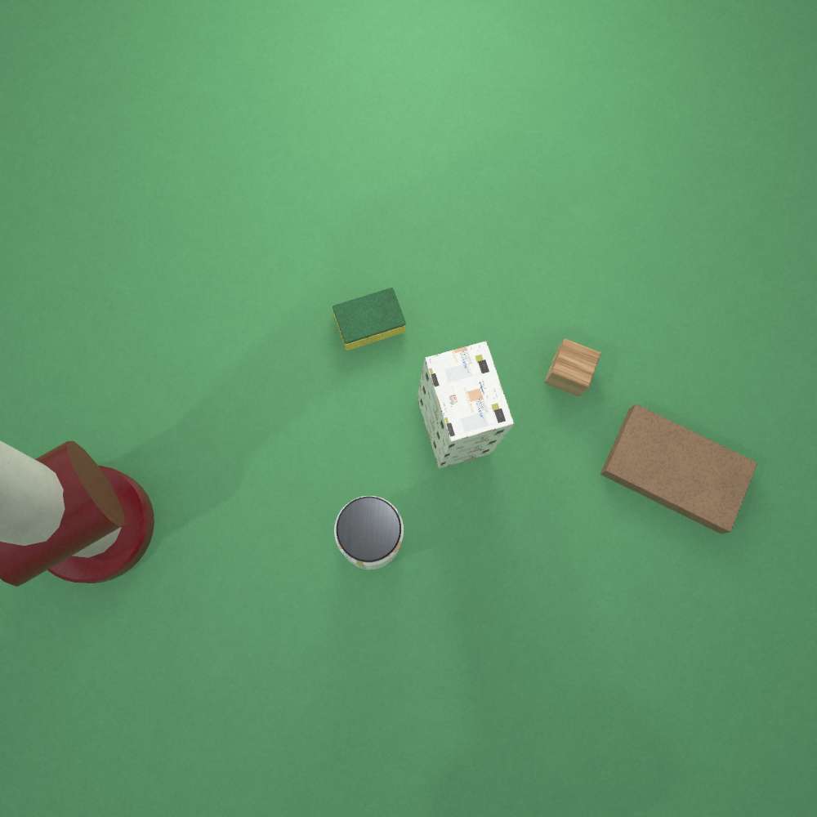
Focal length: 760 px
Question: For this image, determine the depth of the cube at pixel (573, 368). (in m)
Answer: 0.982 metres.

Question: For this image, determine the depth of the box at pixel (463, 404). (in m)
Answer: 0.833 metres.

Question: For this image, determine the depth of the jar at pixel (368, 532). (in m)
Answer: 0.824 metres.

Question: For this image, determine the depth of point (434, 409). (in m)
Answer: 0.884 metres.

Question: For this image, determine the depth of point (118, 560). (in m)
Answer: 0.919 metres.

Question: For this image, determine the depth of point (29, 520). (in m)
Answer: 0.718 metres.

Question: Which of point (104, 551) and point (355, 203) is at the front, depth-wise?
Answer: Point (104, 551).

Question: Could you estimate how far point (376, 316) is from the camera in m?
Answer: 1.007 metres.

